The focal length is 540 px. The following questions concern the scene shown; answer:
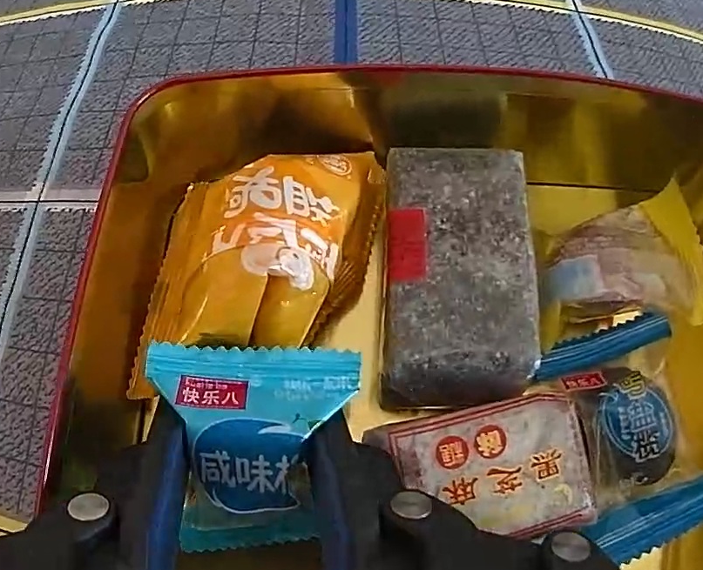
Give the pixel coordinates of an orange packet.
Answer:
(268,245)

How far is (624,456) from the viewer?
0.367 feet

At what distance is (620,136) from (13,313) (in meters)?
0.190

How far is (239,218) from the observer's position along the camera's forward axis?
0.371 feet

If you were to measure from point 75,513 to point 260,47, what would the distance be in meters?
0.173

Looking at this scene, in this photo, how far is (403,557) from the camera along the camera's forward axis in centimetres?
7.2

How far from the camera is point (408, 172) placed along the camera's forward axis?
13.2 centimetres

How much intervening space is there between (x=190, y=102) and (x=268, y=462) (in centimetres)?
8.4

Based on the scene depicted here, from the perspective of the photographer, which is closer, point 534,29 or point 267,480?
point 267,480

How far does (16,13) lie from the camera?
204mm

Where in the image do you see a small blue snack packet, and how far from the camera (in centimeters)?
[248,419], 10.4 centimeters

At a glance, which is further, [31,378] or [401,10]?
[401,10]

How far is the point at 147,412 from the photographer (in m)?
0.125

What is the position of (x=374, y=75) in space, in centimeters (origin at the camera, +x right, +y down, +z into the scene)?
(0.7, -4.9, 11.9)

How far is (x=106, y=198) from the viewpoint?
10.2cm

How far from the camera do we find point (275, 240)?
0.110 m

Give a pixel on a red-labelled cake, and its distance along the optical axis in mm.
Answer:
[491,460], 107 mm

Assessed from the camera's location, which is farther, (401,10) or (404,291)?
(401,10)

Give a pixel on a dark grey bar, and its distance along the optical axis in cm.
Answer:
(456,270), 12.1 cm

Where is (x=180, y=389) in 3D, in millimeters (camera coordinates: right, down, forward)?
(-35, 22, 105)

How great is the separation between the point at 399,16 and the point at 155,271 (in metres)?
0.141
